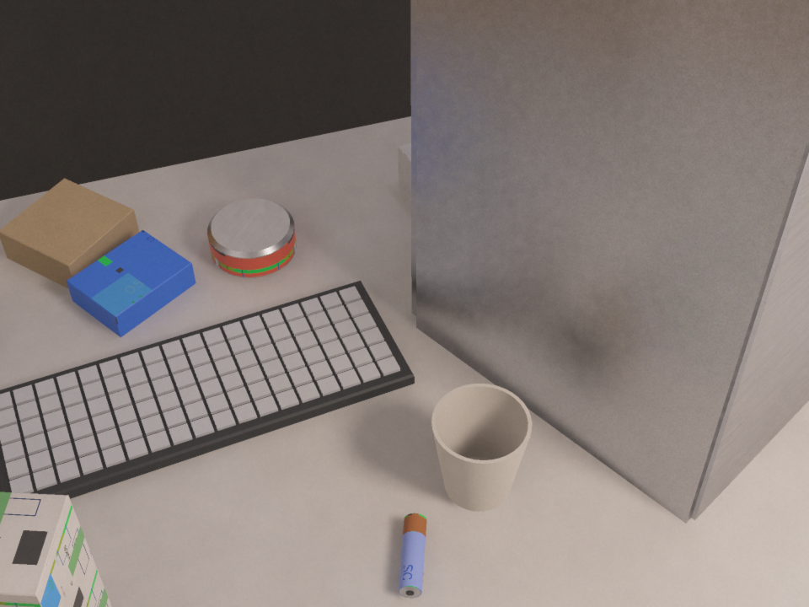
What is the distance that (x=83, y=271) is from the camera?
3.527 feet

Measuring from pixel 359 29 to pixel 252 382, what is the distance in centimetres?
75.5

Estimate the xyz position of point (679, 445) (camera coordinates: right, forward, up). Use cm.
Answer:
(20.9, 86.6, -10.8)

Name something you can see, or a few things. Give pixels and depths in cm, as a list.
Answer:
- can (252, 238): 109.7 cm
- keyboard (195, 393): 98.8 cm

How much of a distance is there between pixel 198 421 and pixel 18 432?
15.1cm

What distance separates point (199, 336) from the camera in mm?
1034

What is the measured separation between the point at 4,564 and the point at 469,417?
39.4 centimetres

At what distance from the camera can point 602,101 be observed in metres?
0.730

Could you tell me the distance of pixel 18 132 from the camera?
154.2 cm

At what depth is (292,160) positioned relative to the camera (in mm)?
1231

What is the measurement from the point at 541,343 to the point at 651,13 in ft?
1.095

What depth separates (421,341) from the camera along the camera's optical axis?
105.1 centimetres

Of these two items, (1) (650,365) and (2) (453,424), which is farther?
(2) (453,424)

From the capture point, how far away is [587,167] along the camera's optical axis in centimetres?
77.4

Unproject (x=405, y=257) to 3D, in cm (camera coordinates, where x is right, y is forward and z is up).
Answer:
(0.1, 112.7, 4.6)

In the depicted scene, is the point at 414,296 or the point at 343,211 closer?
the point at 414,296

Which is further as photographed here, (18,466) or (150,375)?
(150,375)

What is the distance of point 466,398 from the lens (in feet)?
2.994
